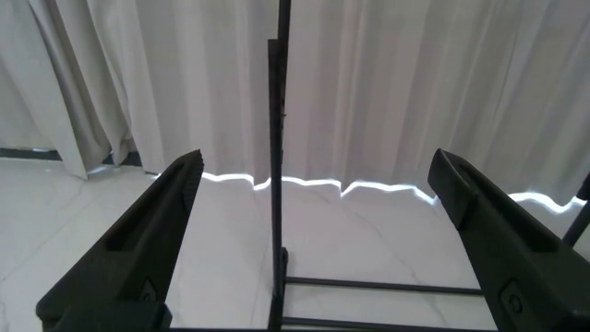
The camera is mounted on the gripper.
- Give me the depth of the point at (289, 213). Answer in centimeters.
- ~128.2 cm
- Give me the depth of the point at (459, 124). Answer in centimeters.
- ~124.5 cm
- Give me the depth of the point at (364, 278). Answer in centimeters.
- ~100.1 cm
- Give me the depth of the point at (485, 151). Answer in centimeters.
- ~127.1 cm
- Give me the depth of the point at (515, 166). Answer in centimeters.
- ~135.5 cm
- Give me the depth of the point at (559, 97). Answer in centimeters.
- ~118.8 cm
